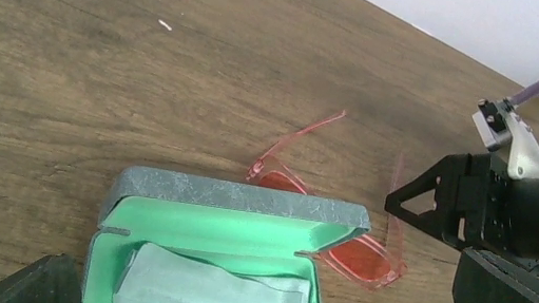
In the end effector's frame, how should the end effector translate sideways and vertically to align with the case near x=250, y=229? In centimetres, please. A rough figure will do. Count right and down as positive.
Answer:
(-1, 11)
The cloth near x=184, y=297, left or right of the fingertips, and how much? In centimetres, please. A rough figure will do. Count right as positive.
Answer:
-5
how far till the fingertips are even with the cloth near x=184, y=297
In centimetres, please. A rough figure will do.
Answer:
12
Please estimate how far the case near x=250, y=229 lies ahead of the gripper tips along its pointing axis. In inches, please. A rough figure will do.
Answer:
6
